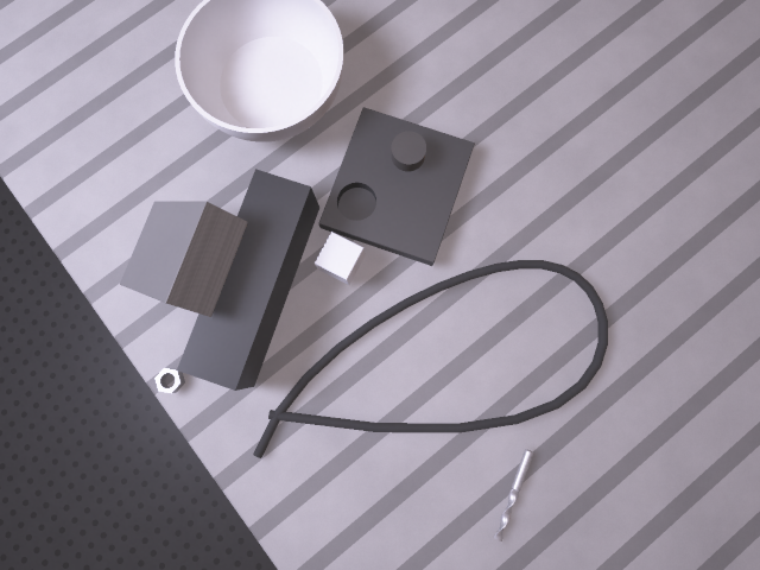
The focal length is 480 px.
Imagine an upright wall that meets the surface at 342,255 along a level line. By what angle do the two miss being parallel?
90°
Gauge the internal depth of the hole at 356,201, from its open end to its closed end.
1.1 centimeters
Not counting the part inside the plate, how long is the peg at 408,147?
1.3 centimeters
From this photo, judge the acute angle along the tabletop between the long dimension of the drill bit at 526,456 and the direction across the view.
67°
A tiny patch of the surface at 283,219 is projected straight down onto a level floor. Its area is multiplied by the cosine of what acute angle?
0°
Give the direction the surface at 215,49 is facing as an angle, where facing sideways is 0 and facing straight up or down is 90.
38°
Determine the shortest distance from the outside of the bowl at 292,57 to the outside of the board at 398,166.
2.2 centimeters
